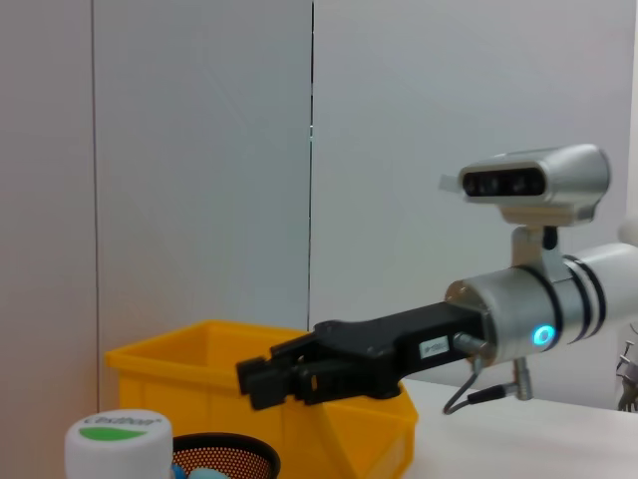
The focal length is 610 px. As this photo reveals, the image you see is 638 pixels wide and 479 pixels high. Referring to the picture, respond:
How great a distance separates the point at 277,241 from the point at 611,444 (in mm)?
434

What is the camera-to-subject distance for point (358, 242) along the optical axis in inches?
33.26

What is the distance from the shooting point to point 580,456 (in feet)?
1.92

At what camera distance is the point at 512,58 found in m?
0.75

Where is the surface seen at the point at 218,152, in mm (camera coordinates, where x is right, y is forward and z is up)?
(-100, 653, 97)

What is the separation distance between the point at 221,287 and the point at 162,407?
221 millimetres

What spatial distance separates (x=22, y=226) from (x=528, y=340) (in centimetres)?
35.3

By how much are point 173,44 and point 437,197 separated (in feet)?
1.28

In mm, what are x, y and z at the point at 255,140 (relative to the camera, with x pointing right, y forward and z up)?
(-67, 720, 121)

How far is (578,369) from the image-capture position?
0.75m

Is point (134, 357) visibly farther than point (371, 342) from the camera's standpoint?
Yes

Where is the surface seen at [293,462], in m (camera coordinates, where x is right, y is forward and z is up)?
(-0.013, 0.422, -0.152)

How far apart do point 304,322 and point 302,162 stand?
0.23m

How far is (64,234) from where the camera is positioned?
18.59 inches

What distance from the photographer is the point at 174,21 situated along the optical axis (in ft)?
1.90

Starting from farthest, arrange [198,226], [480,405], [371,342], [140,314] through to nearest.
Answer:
[480,405] > [198,226] > [140,314] > [371,342]

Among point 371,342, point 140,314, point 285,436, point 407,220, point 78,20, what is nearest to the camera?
point 371,342

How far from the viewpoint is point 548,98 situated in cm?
73.7

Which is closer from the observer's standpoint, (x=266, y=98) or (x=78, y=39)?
(x=78, y=39)

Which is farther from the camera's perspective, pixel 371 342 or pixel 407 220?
pixel 407 220

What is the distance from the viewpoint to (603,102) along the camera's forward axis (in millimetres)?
715

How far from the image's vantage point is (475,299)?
0.38 m

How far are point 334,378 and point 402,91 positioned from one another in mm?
533
